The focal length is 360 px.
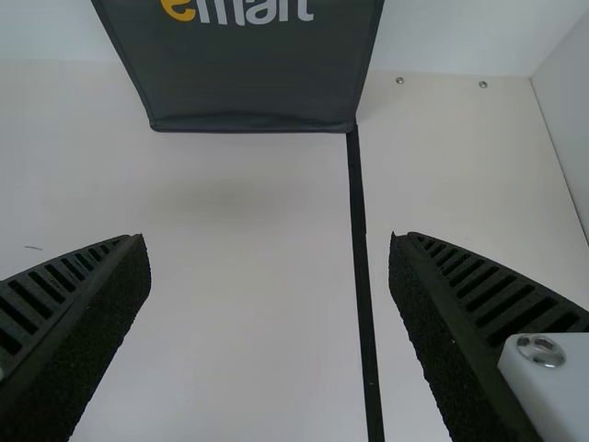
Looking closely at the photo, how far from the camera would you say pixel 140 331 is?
1.342 ft

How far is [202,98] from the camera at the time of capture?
1.540 ft

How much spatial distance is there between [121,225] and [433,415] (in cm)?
43.2

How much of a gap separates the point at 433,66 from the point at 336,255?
0.37m

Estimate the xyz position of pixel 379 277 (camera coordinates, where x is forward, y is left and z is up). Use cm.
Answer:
(44.9, -10.5, -7.1)

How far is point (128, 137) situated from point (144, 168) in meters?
0.06

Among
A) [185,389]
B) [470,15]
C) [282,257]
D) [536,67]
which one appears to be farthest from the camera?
[536,67]

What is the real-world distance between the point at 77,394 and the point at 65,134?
54.9 centimetres

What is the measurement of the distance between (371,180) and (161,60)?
1.003 feet

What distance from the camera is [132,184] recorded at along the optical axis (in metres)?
0.49

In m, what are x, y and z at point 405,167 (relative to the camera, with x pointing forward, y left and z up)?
(0.521, -0.159, 0.077)

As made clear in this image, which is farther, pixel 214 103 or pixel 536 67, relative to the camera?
pixel 536 67

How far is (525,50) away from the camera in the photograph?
0.56 m

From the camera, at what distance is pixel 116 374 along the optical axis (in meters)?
0.39

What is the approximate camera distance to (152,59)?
0.41m

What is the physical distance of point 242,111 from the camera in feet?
1.62

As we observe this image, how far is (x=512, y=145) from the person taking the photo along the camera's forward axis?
0.55 meters

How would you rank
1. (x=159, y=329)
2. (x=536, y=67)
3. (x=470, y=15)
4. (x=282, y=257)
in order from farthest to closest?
1. (x=536, y=67)
2. (x=470, y=15)
3. (x=282, y=257)
4. (x=159, y=329)

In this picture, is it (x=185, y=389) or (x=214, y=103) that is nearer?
(x=185, y=389)

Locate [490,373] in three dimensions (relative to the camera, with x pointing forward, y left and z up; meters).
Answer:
(0.064, -0.035, -0.027)

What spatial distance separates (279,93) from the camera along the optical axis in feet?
1.52

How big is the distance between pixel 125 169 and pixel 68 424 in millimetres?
477

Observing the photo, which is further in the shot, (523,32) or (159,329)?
(523,32)
